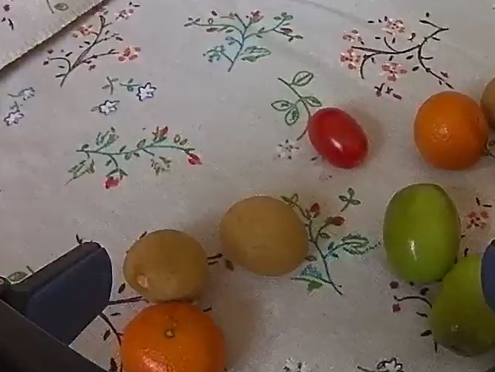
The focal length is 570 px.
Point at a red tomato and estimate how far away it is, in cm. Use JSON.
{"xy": [337, 134], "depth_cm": 22.7}
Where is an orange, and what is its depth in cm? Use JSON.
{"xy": [172, 348], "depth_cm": 16.3}
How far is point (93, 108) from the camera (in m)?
0.255
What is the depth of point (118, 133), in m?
0.244
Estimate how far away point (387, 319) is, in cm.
19.3
